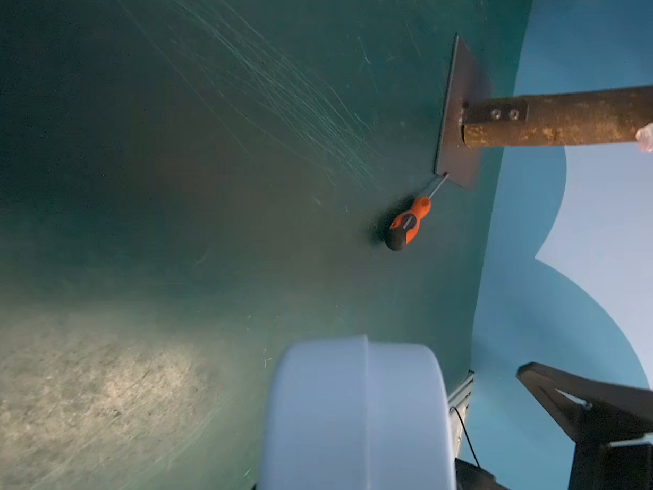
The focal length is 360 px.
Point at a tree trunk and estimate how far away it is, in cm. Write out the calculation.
Pixel: (600, 117)
Opposite edges: (600, 90), (604, 143)
Apparent size = √((604 − 600)² + (143 − 90)²) = 53 px
True size ≈ 5.3 cm
Depth = focal length × true size / apparent size = 360 × 5.3 / 53 = 36.0 cm
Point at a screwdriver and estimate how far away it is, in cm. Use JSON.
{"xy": [402, 232], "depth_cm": 35.6}
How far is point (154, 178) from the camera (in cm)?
17.9
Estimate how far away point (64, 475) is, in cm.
17.4
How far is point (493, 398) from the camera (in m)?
0.72
